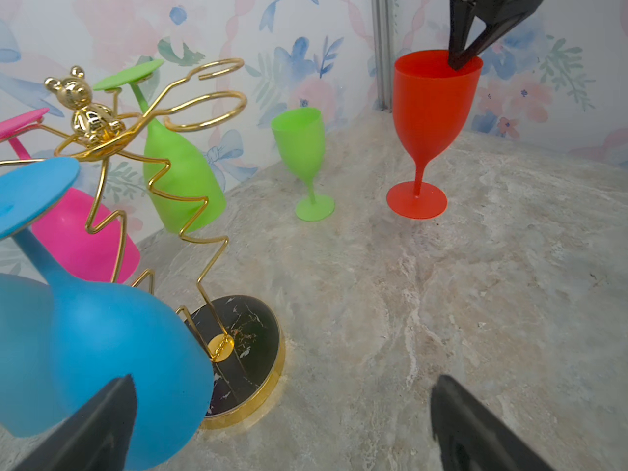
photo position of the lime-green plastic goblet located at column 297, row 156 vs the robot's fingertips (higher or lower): higher
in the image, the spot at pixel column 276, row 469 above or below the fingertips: below
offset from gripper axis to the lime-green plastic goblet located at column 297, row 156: right: 3 centimeters and down: 8 centimeters
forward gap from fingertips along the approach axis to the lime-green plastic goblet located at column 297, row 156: 44 centimeters
